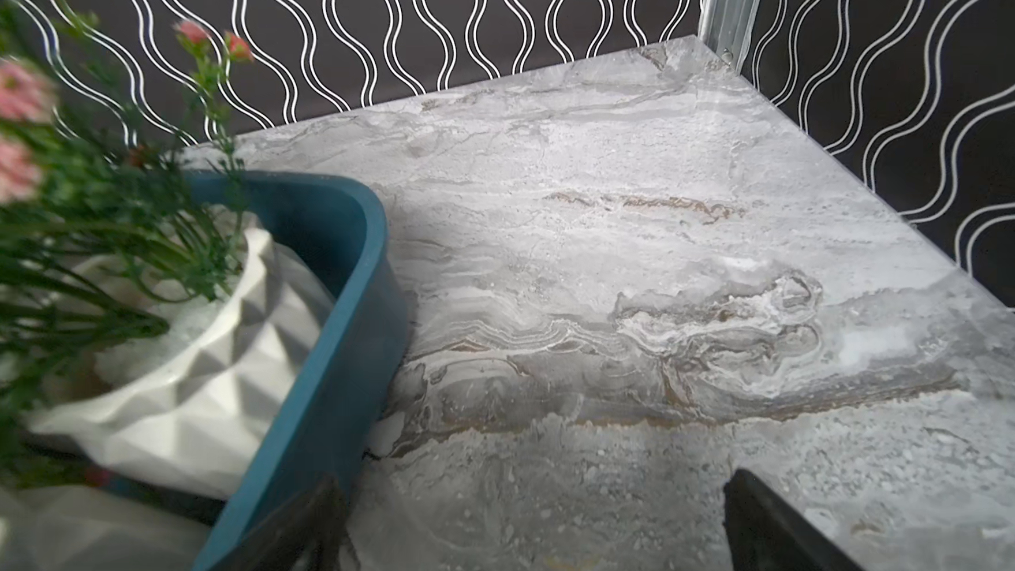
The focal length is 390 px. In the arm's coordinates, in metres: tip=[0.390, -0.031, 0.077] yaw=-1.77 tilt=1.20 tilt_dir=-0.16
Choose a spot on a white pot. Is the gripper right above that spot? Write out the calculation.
White pot: at (174, 429)
Going straight down, the gripper lands at: (559, 548)
Gap right in the picture ≈ -0.114 m
Gap up in the picture ≈ 0.021 m
Picture right, in the arm's axes = (cos(yaw), sin(yaw)) = (cos(-1.77), sin(-1.77)) = (-0.198, -0.980)
Picture up, in the arm's axes = (-sin(yaw), cos(yaw)) = (0.980, -0.198)
Move = gap right × picture right + gap up × picture up = -0.114 × (-0.198, -0.980) + 0.021 × (0.980, -0.198) = (0.043, 0.108) m
Goal = tip + move = (0.390, -0.031) + (0.043, 0.108) = (0.433, 0.077) m
Distance to move = √(0.043² + 0.108²) = 0.116 m
Lined up (within 0.02 m)? 0.116 ≥ 0.02, so no
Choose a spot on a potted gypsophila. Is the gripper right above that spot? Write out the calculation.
Potted gypsophila: at (163, 314)
Going straight down, the gripper lands at: (559, 548)
Gap right in the picture ≈ -0.137 m
Gap up in the picture ≈ 0.057 m
Picture right, in the arm's axes = (cos(yaw), sin(yaw)) = (cos(-1.77), sin(-1.77)) = (-0.198, -0.980)
Picture up, in the arm's axes = (-sin(yaw), cos(yaw)) = (0.980, -0.198)
Move = gap right × picture right + gap up × picture up = -0.137 × (-0.198, -0.980) + 0.057 × (0.980, -0.198) = (0.083, 0.123) m
Goal = tip + move = (0.390, -0.031) + (0.083, 0.123) = (0.473, 0.092) m
Distance to move = √(0.083² + 0.123²) = 0.148 m
Lined up (within 0.02 m)? 0.148 ≥ 0.02, so no
